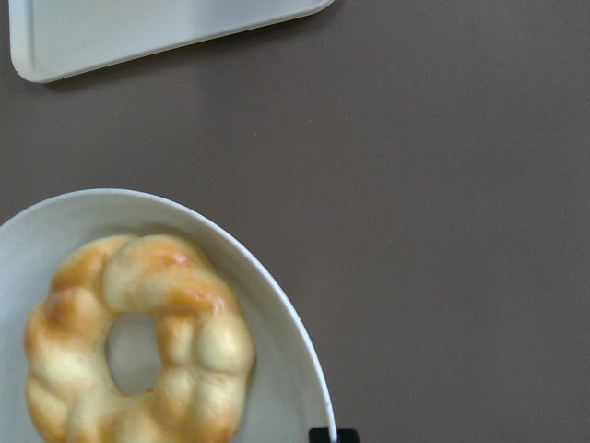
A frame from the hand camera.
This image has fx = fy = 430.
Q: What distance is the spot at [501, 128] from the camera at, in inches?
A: about 10.5 inches
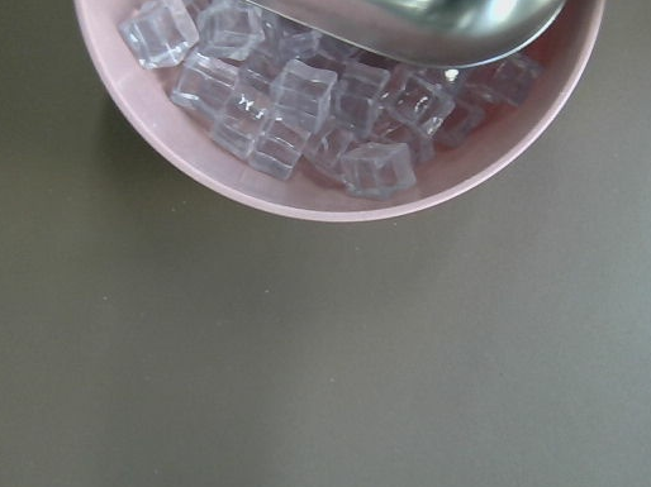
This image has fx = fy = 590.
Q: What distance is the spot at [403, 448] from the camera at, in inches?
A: about 12.1 inches
